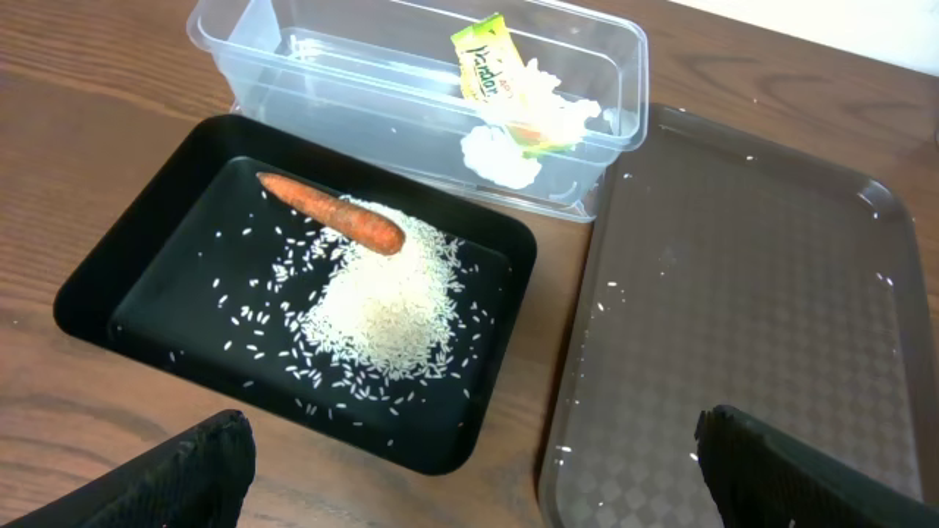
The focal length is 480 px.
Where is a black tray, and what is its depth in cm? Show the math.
Position in the image: (138, 307)
Opposite edges: (124, 212), (500, 359)
Apparent size = √((500 - 124)² + (359 - 212)²) = 404 px
True size ≈ 27.5 cm
Depth = focal length × true size / apparent size = 480 × 27.5 / 404 = 32.7 cm
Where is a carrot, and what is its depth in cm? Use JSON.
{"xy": [341, 214], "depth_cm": 35.5}
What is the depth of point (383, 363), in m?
0.34
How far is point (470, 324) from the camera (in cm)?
35.6
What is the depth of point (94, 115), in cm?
39.2
